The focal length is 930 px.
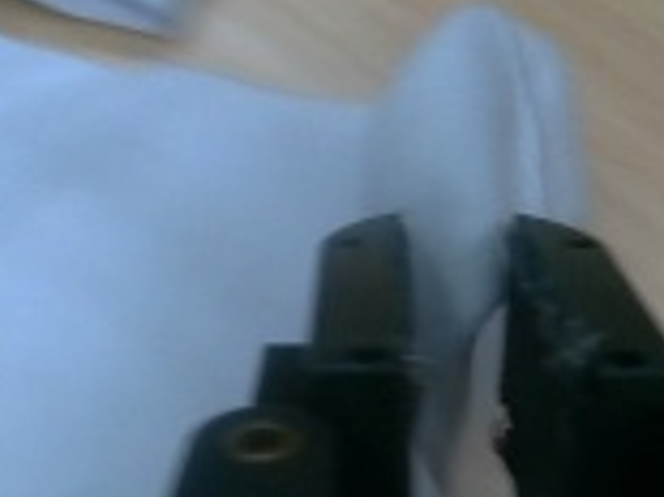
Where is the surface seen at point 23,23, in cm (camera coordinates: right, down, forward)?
(-5.8, -4.3, 17.9)

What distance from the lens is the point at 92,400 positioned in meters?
0.146

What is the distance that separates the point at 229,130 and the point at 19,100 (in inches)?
1.51

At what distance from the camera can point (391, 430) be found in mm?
76

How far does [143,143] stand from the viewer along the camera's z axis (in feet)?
0.559

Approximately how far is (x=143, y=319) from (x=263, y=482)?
0.092m

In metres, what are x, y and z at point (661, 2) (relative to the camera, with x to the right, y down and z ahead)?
(0.070, -0.052, 0.196)

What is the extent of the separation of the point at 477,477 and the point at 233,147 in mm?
73

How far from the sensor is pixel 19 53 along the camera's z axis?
0.176 m

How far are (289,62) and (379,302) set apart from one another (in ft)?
0.341

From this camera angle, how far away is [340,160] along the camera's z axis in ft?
0.567

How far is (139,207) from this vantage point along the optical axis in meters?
0.165

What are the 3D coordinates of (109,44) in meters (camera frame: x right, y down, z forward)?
(-0.042, -0.039, 0.179)

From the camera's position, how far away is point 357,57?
18.3 centimetres

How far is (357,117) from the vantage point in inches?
6.97

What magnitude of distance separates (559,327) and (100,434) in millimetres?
85

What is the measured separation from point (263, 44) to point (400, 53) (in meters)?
0.027

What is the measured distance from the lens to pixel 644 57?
0.190 m
